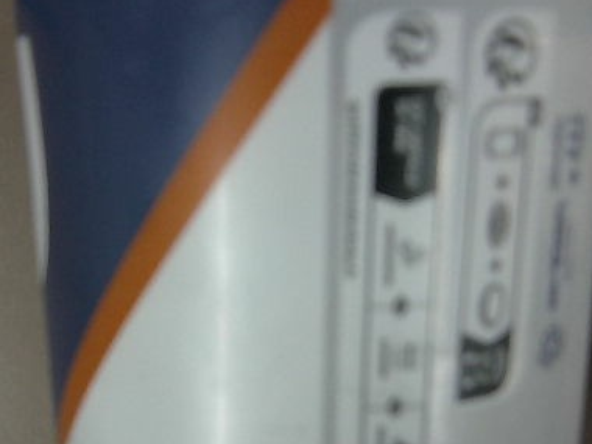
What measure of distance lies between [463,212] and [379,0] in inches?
0.80

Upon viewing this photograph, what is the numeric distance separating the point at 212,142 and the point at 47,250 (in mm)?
27

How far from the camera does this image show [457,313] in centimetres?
7.0

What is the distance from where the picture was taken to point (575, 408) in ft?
0.275

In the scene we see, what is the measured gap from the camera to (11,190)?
0.138 metres

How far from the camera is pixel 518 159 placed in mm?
69

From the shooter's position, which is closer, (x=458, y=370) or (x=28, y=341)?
(x=458, y=370)

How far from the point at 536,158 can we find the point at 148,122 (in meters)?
0.036

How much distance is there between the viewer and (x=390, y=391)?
0.070 m

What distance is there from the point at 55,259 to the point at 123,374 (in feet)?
0.051

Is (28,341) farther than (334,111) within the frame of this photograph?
Yes

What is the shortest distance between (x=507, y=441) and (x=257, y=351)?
0.028 metres

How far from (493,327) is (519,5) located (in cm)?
3.0

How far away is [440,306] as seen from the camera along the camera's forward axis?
0.069m

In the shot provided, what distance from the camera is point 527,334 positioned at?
0.074 meters

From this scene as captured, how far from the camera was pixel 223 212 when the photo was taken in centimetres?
6.6

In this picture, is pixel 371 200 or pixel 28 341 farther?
pixel 28 341

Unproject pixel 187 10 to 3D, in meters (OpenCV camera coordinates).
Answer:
(-0.009, -0.018, 0.063)

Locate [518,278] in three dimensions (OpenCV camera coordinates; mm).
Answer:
(21, 5, 72)

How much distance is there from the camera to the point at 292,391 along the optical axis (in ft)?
0.227

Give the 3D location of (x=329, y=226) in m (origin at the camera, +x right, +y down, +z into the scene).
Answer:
(0.003, 0.000, 0.066)
